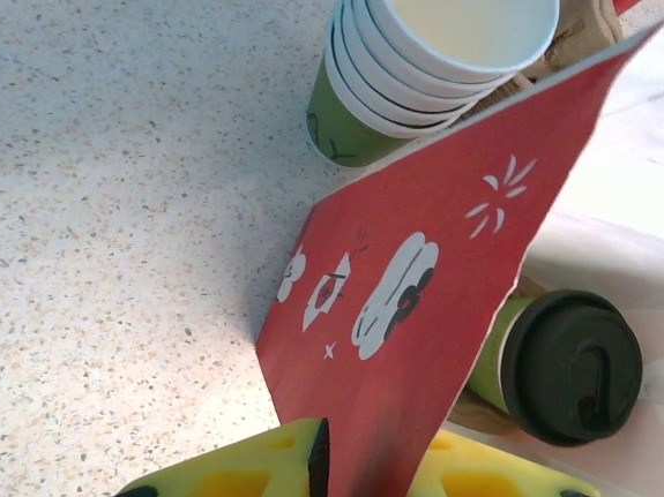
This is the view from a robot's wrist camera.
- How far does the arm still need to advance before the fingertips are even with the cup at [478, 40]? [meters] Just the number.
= 0.138
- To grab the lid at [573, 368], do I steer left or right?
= right
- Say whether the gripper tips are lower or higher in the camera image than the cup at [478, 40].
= lower
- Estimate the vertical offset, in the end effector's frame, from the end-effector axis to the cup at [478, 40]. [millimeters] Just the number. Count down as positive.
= -76
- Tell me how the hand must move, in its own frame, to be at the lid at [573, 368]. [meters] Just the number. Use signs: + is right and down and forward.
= 0.116, 0.081, 0.126
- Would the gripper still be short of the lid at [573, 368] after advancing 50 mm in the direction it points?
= yes
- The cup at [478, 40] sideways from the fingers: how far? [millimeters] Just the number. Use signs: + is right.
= 48
